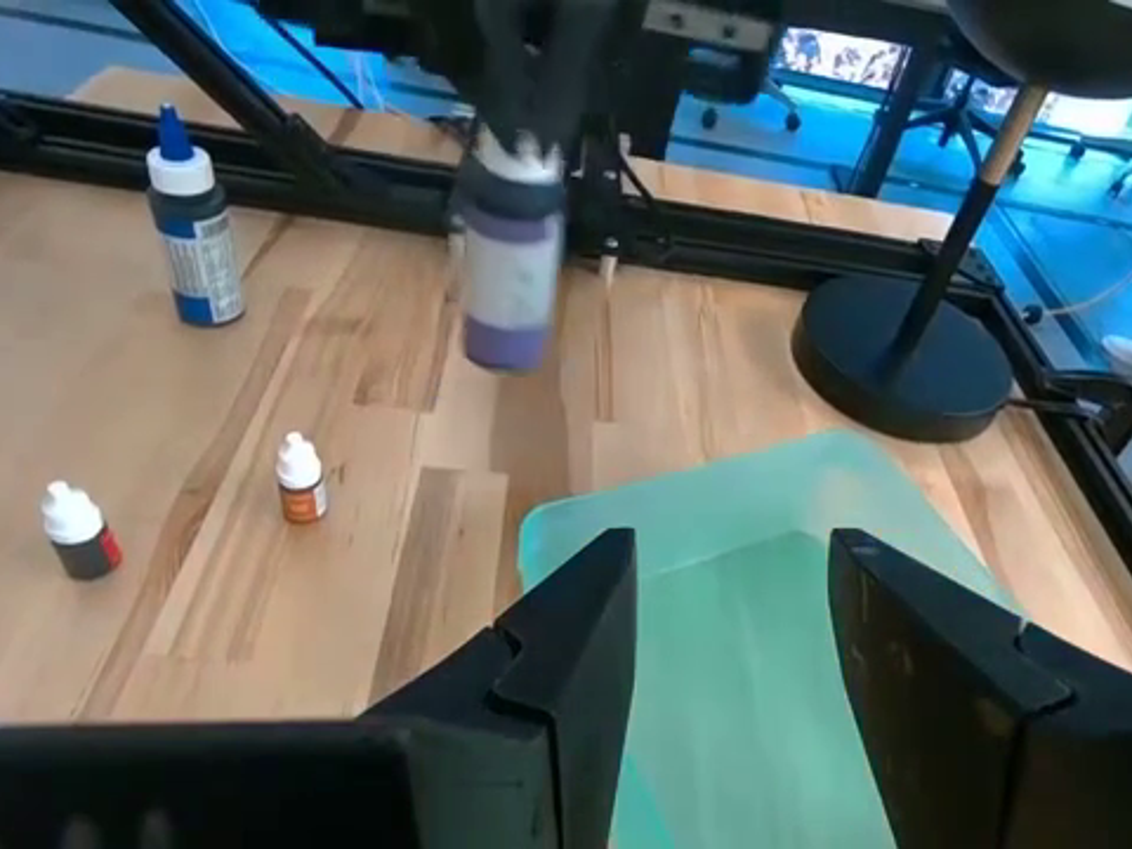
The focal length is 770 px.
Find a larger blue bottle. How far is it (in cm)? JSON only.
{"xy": [182, 225], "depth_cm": 38.7}
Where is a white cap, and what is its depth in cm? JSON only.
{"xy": [520, 159], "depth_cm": 22.1}
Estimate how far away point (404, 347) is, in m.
0.45
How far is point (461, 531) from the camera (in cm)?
36.8
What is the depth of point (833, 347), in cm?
50.2
